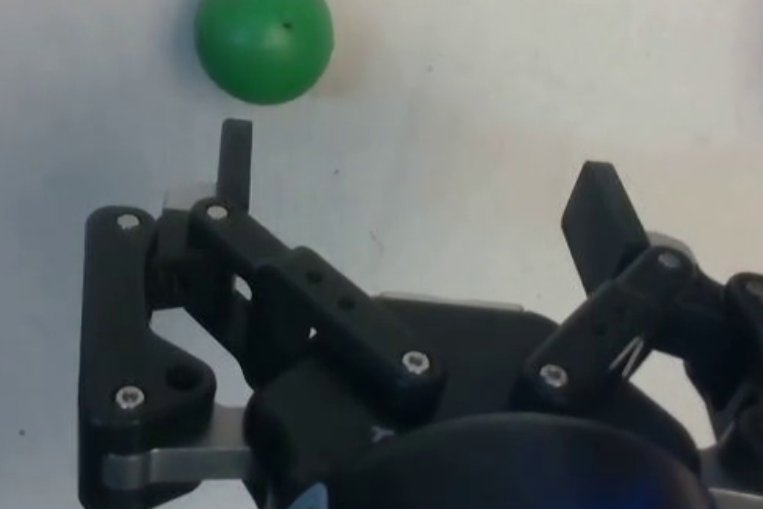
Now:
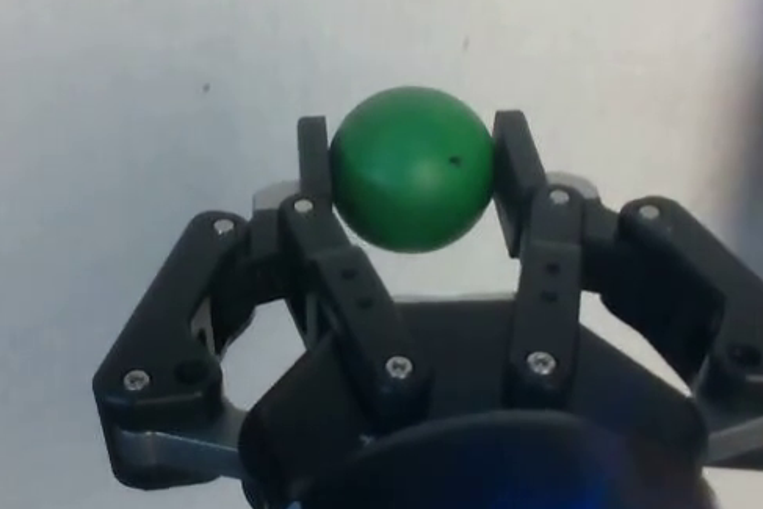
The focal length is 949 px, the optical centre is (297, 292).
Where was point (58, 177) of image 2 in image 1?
out of view
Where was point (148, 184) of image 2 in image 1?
out of view
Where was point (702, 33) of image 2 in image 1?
out of view
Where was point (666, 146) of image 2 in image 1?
out of view
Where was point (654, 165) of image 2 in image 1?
out of view
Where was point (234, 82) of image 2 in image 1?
out of view
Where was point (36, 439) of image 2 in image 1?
out of view
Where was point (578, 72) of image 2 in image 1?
out of view
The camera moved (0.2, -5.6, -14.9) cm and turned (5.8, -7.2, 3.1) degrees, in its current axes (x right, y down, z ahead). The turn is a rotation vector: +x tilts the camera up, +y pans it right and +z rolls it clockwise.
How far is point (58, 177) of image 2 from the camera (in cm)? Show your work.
In image 1: out of view, so can't triangulate
Depth ≈ 45.3 cm
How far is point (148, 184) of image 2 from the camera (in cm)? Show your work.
In image 1: out of view, so can't triangulate
Depth ≈ 45.1 cm
